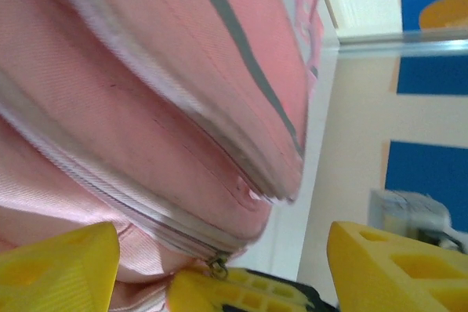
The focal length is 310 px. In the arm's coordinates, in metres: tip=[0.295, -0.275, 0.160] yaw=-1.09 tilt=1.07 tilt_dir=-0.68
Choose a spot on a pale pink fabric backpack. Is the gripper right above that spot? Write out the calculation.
Pale pink fabric backpack: pixel (123, 109)
Spot straight below the gripper: (124, 208)
Error right in the picture ~ 0.004 m
Error up in the picture ~ 0.038 m
Picture right, in the arm's axes = (cos(yaw), sin(yaw)) = (cos(-1.09), sin(-1.09)) = (0.462, -0.887)
Picture up, in the arm's axes = (-sin(yaw), cos(yaw)) = (0.887, 0.462)
Move = error right * picture right + error up * picture up = 0.004 * (0.462, -0.887) + 0.038 * (0.887, 0.462) = (0.036, 0.014) m
New position = tip + move = (0.295, -0.275) + (0.036, 0.014) = (0.331, -0.261) m
Length of the move = sqrt(0.036**2 + 0.014**2) = 0.039 m
Lined up (within 0.02 m)? 0.039 >= 0.02, so no
